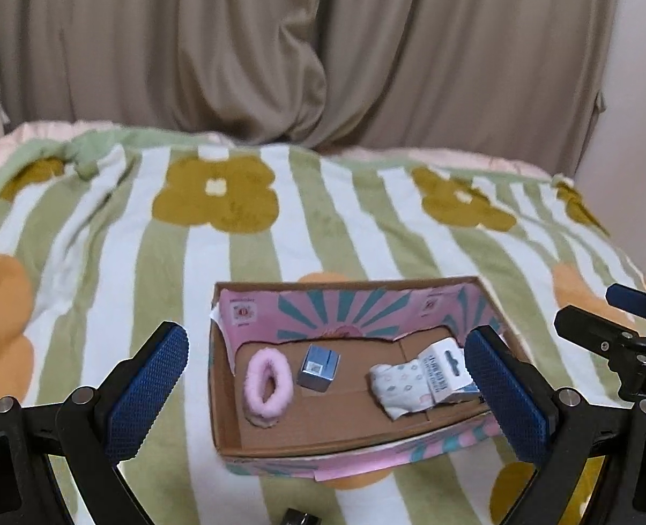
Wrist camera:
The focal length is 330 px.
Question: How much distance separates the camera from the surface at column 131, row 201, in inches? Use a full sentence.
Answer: In camera coordinates, the surface at column 131, row 201 has a depth of 21.8 inches.

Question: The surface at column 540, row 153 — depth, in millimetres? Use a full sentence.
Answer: Looking through the camera, the surface at column 540, row 153 is about 1051 millimetres away.

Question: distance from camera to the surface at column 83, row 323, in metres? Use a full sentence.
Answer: From where the picture was taken, the surface at column 83, row 323 is about 0.353 metres away.

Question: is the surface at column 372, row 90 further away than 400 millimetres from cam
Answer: Yes

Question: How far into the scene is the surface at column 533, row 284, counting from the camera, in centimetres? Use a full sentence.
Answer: The range from the camera to the surface at column 533, row 284 is 49.6 centimetres.

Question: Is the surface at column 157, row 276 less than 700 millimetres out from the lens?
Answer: Yes

